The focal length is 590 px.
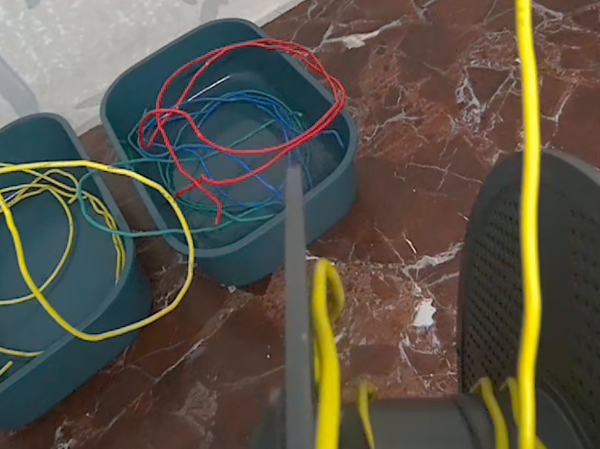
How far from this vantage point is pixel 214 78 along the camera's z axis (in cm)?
58.9

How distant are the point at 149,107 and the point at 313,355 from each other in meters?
0.522

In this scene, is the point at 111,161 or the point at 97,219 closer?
the point at 97,219

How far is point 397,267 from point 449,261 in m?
0.038

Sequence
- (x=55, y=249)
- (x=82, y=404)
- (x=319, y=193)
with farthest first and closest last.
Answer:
(x=55, y=249) > (x=82, y=404) > (x=319, y=193)

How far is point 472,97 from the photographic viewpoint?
1.714ft

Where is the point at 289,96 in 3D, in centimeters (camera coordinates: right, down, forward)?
(-1.0, -11.4, 54.3)

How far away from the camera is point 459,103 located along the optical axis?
523mm

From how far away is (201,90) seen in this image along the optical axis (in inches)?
23.30

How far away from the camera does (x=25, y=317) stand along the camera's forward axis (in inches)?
19.90

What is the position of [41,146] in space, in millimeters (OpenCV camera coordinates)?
(-244, -72, 563)

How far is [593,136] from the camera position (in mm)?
471

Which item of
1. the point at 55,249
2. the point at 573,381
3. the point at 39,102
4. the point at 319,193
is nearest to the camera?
the point at 573,381

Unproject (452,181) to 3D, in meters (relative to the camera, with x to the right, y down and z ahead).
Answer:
(0.125, -0.035, 0.482)

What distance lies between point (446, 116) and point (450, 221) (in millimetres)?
104

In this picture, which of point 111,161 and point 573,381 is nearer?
point 573,381

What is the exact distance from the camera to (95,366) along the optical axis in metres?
0.455

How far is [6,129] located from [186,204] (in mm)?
188

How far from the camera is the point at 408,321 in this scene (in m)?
0.431

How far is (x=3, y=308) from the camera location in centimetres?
51.6

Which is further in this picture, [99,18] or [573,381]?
[99,18]

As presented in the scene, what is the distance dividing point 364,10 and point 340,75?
10.0 cm

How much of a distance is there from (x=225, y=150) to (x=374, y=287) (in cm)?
19.6
